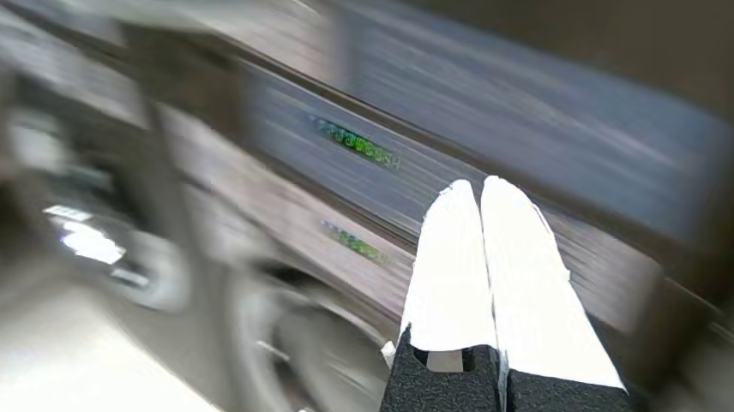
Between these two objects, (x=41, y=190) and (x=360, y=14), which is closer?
(x=360, y=14)

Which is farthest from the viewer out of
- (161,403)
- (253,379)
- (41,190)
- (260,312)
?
(161,403)

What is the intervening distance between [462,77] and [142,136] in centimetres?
59.1

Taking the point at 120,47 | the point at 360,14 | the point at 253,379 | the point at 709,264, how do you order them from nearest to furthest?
the point at 709,264 < the point at 360,14 < the point at 120,47 < the point at 253,379

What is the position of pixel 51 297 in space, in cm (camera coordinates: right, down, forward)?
(-93.3, 27.5, 177.9)

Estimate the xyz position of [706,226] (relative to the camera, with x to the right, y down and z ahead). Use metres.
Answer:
(0.223, 0.013, 0.345)

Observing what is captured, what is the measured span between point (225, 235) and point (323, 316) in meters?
0.173

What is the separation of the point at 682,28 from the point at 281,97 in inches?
13.68

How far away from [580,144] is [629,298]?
0.139 metres

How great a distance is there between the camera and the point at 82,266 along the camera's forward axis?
4.466 feet

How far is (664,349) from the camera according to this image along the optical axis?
0.439 metres

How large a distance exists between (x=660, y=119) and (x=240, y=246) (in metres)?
0.578

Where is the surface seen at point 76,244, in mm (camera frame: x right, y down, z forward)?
(-638, 87, 1322)

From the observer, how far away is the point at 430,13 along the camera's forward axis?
38.0 cm

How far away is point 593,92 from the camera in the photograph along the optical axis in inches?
13.28

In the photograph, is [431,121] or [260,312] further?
[260,312]

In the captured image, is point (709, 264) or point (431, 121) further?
point (431, 121)

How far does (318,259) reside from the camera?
65.4 cm

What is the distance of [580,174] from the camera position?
1.230 ft

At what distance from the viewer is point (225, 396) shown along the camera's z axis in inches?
53.16

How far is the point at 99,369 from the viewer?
5.176ft

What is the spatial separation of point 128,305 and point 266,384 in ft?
1.581

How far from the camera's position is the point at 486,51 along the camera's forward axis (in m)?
0.368
